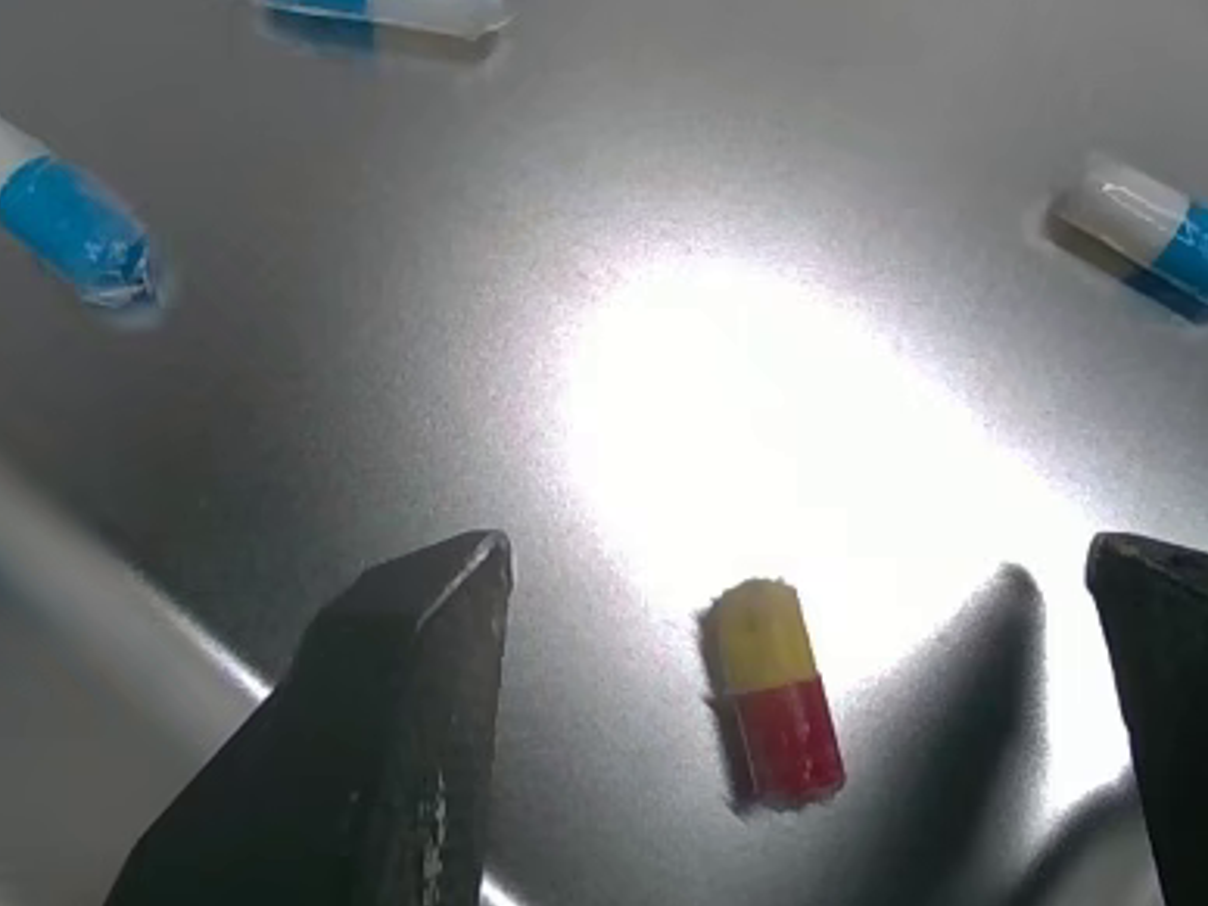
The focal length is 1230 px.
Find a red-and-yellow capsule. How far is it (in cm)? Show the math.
Pixel: (776, 692)
Edge pixels: (742, 583), (806, 805)
Size in pixels = √((806 - 742)² + (805 - 583)²) = 231 px
True size ≈ 1.9 cm
Distance from the camera = focal length × true size / size in pixels = 1230 × 1.9 / 231 = 10.1 cm
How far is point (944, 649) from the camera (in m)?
0.110
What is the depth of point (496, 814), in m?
0.101
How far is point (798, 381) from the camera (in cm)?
11.3
